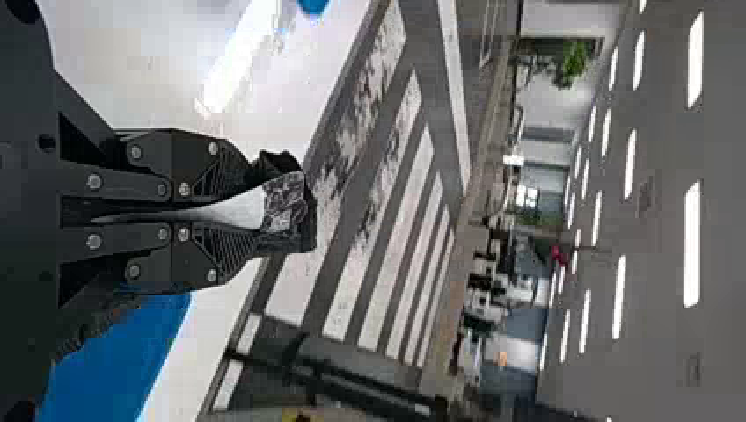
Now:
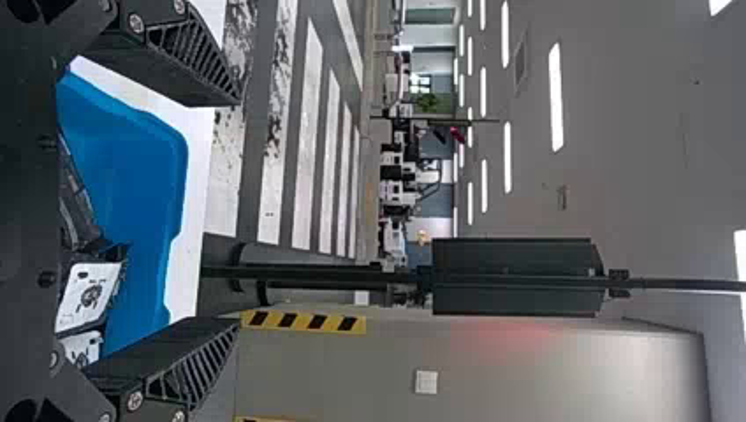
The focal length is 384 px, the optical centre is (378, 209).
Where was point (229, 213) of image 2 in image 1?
[301, 300]
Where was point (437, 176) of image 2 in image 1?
[530, 295]
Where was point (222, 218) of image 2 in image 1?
[293, 304]
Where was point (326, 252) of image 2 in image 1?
[393, 357]
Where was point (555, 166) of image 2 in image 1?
[686, 324]
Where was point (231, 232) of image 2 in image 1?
[296, 321]
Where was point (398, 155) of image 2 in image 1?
[491, 265]
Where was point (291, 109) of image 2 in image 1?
[389, 205]
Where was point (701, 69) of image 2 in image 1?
out of view
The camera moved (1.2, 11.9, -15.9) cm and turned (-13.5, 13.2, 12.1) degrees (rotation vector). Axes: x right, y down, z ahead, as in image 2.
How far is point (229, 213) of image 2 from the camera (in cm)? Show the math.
Same point in image 1: (301, 300)
Lens distortion: small
Without the rotation = (301, 300) rotated by (13.5, -13.2, -12.1) degrees = (220, 235)
Shift in y = 235 - 213 = 22 px
Pixels from centre = 235 - 209 = 26 px
Depth = (focal length * move down - pixels from centre * move ahead) / shift = (384 * 11.9 - 26 * (-15.9)) / 22 = (4569.6 - (-413.4)) / 22 = 4983 / 22 = 226.5 cm
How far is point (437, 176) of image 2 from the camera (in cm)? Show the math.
Same point in image 1: (530, 295)
Lens distortion: small
Without the rotation = (530, 295) rotated by (13.5, -13.2, -12.1) degrees = (438, 179)
Shift in y = 179 - 176 = 3 px, too small to triangulate
Estimated depth: about 676.1 cm
